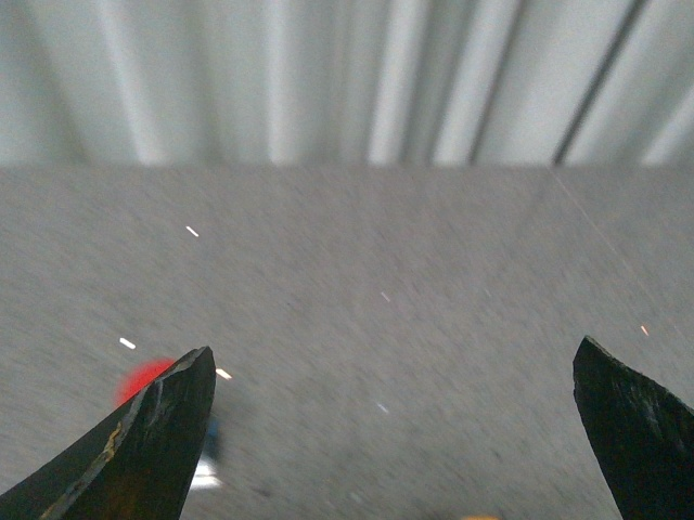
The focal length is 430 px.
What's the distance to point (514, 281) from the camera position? 40.7 cm.
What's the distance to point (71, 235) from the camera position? 38.8 cm.
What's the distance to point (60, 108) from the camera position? 43.2 cm.
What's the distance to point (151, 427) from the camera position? 7.2 cm.
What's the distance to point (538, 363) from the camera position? 34.0 cm.
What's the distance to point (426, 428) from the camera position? 29.3 cm.
